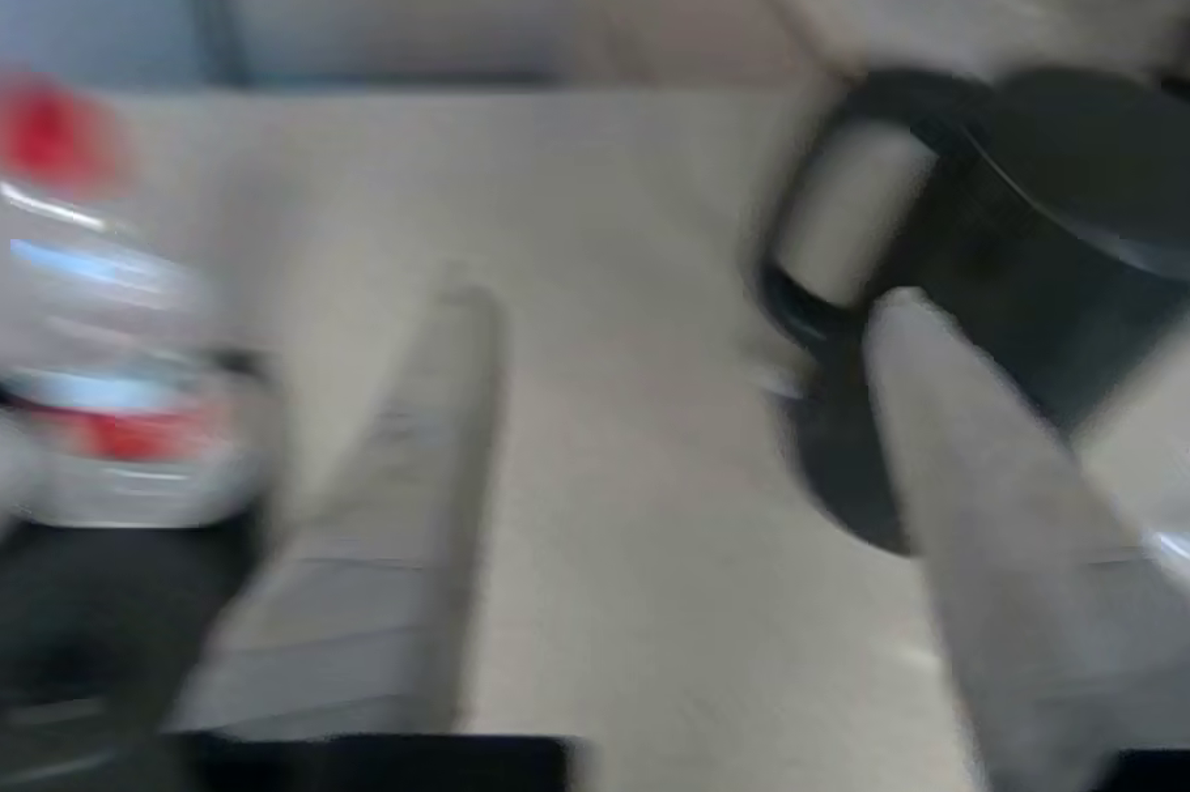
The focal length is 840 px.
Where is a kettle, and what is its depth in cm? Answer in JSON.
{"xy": [1096, 203], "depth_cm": 27.5}
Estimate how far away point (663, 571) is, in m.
0.395
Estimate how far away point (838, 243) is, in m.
0.566
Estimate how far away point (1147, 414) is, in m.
0.508
